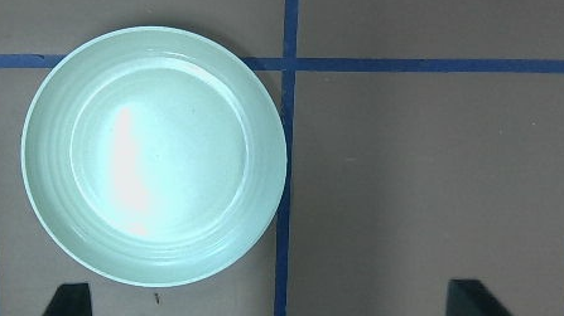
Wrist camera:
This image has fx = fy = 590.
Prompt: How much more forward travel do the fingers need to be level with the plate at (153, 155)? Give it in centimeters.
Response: 29.5

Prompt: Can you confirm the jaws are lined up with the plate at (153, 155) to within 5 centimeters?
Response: no

